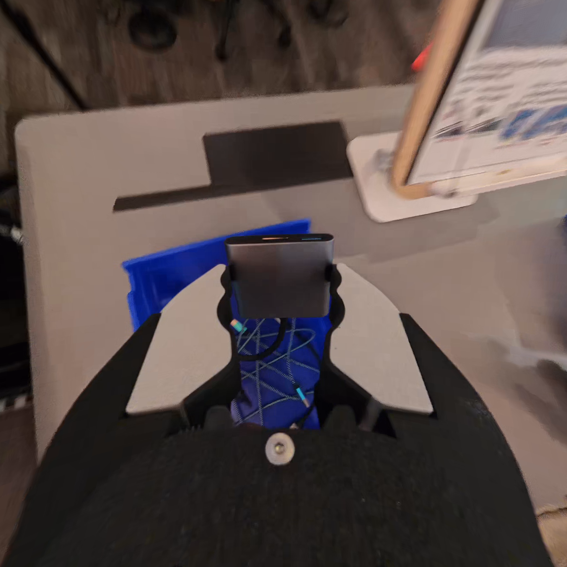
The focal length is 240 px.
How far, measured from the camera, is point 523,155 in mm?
292

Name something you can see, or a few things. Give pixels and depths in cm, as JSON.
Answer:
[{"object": "flat grey USB hub", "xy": [280, 276], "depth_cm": 13.1}, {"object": "blue bin", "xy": [172, 270], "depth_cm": 29.2}]

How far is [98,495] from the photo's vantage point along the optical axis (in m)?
0.04

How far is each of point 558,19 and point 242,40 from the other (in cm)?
171.1

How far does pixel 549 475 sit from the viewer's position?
0.37 m

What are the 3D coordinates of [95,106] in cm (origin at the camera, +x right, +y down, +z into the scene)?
(-92.1, -86.9, 116.6)

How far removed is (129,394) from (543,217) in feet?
2.27

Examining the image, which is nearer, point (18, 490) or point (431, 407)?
point (431, 407)

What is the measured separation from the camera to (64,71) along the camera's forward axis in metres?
1.18

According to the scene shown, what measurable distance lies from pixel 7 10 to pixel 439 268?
3.594ft

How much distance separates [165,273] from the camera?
0.30 m

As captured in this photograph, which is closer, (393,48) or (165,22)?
(165,22)

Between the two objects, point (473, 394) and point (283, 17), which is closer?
point (473, 394)

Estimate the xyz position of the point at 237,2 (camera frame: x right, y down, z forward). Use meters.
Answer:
(-0.270, -1.641, 1.388)

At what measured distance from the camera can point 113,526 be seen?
0.04 meters

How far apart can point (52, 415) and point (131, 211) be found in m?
0.29

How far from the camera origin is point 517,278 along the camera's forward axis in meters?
0.43

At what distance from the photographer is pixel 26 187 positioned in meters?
0.35
